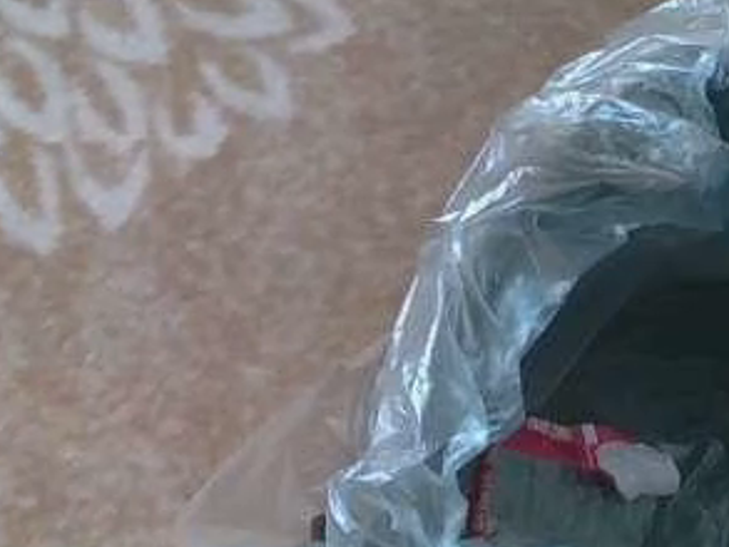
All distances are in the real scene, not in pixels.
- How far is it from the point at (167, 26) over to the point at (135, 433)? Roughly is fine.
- about 9 inches
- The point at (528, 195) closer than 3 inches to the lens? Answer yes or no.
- no
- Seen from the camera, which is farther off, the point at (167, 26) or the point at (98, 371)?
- the point at (167, 26)
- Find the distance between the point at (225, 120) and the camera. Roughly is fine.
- about 20 inches
